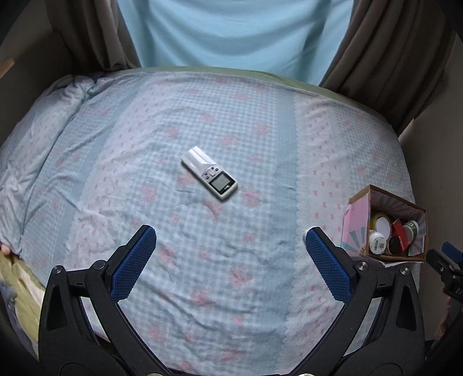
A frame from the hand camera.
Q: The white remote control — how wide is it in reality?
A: 5.7 cm.
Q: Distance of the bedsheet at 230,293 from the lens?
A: 31.5 cm.
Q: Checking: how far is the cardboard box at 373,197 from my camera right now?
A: 36.1 cm.
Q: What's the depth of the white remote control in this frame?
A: 42.7 cm.
